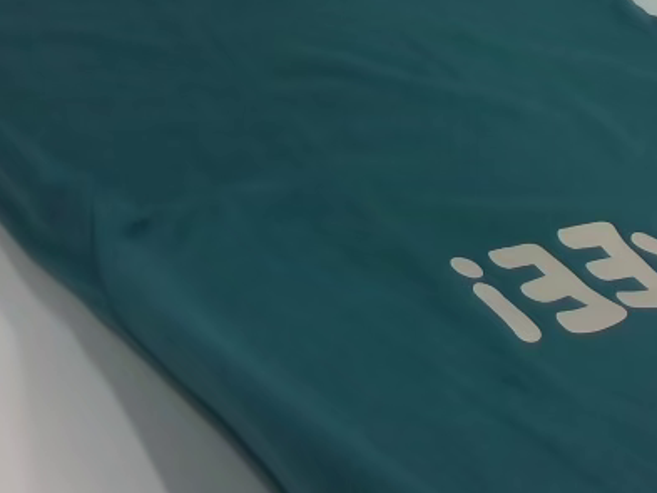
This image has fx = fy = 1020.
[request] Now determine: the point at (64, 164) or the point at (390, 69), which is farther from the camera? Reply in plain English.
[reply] Of the point at (64, 164) and the point at (390, 69), the one with the larger depth is the point at (390, 69).
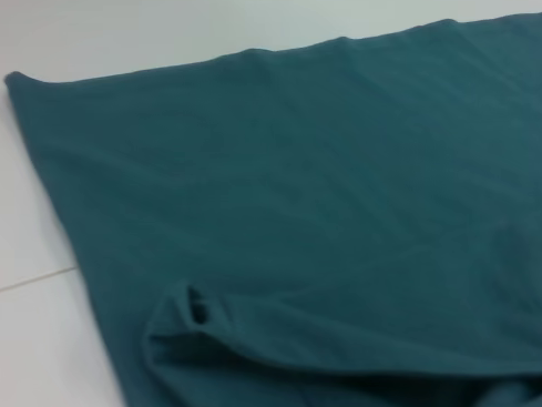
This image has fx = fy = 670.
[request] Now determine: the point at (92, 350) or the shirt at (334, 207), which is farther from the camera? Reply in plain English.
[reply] Of the point at (92, 350) and the shirt at (334, 207), the one with the larger depth is the shirt at (334, 207).
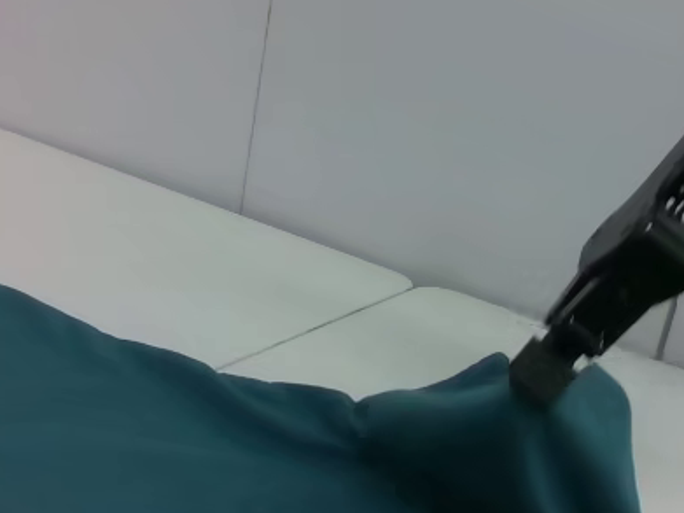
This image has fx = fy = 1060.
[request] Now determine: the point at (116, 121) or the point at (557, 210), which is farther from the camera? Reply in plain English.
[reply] Of the point at (116, 121) and the point at (557, 210), the one with the larger depth is the point at (116, 121).
